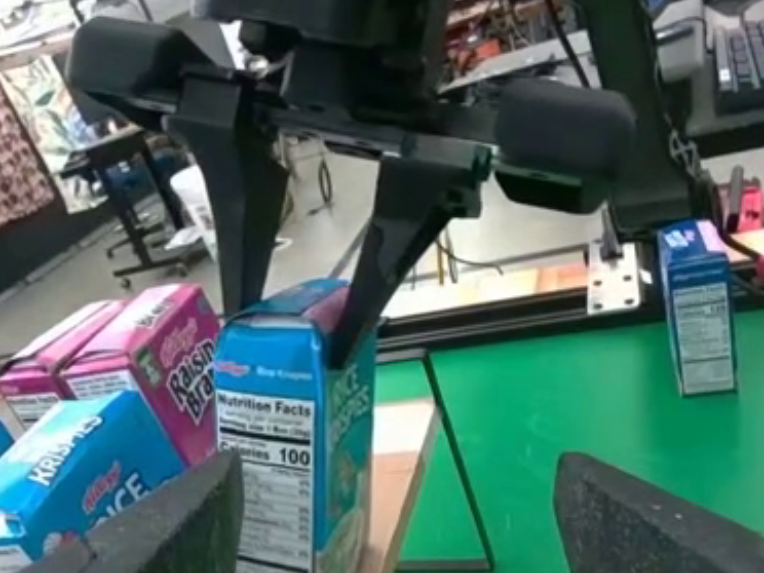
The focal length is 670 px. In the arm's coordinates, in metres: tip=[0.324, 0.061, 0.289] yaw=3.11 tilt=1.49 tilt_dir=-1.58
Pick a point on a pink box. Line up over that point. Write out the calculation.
Pink box: at (150, 354)
Spot straight below the gripper: below the image
Gap right in the image ≈ -0.107 m
Gap up in the image ≈ 0.179 m
Image right, in the arm's axes = (cos(yaw), sin(yaw)) = (cos(3.11), sin(3.11)) = (-1.000, 0.032)
Image up, in the arm's axes = (-sin(yaw), cos(yaw)) = (-0.032, -1.000)
Move = gap right · image right + gap up · image up = -0.107 · (-1.000, 0.032) + 0.179 · (-0.032, -1.000) = (0.101, -0.182) m
New position = tip + move = (0.324, 0.061) + (0.101, -0.182) = (0.425, -0.121) m
Distance to move = √(0.101² + (-0.182)²) = 0.208 m
Lined up before moving (within 0.02 m)? 0.208 ≥ 0.02, so no
